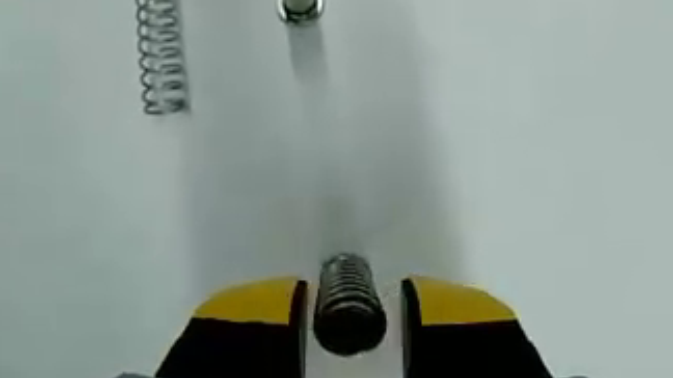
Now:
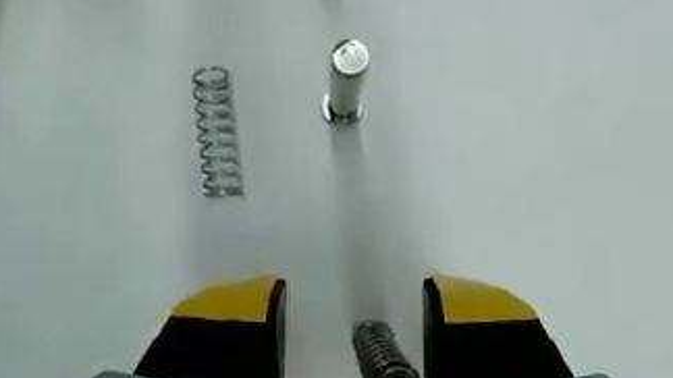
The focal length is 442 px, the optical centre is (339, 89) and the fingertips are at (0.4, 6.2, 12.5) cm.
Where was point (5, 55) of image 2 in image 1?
out of view
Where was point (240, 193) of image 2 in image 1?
[186, 106]
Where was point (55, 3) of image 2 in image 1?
out of view
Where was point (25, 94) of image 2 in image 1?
out of view
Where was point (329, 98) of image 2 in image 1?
out of view
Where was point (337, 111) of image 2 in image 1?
[293, 7]
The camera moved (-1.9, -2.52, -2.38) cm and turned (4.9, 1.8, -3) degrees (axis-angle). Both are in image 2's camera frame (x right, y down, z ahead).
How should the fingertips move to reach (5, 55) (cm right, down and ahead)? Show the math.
In image 1: out of view, so can't triangulate
Estimated depth ≈ 18.3 cm
Right of the camera ≈ -17.6 cm
Down from the camera ≈ -1.8 cm
Offset = (right, down, depth) - fingertips = (-17.6, -1.8, 18.3) - (0.4, 6.2, 12.5) = (-18.0, -8.0, 5.8) cm
If I closed now, would that point be between the fingertips? no
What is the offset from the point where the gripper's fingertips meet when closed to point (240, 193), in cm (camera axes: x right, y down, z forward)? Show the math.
In image 1: (186, 106)
Lens distortion: small
With the camera's turn undone = (186, 106) rotated by (-4.9, -1.8, 3) degrees = (168, 136)
Parallax in x = 168 - 240 = -72 px
Pixels from centre = 168 - 339 = -171 px
Depth = (focal length * move right - pixels from centre * move ahead) / parallax = (442 * (-1.9) - (-171) * (-2.38)) / (-72) = (-839.8 - 406.98) / (-72) = -1246.78 / (-72) = 17.3 cm
Right of the camera ≈ -4.0 cm
Down from the camera ≈ 4.3 cm
Offset = (right, down, depth) - fingertips = (-4.0, 4.3, 17.3) - (0.4, 6.2, 12.5) = (-4.4, -1.9, 4.8) cm
If I closed now, would that point be between the fingertips? no
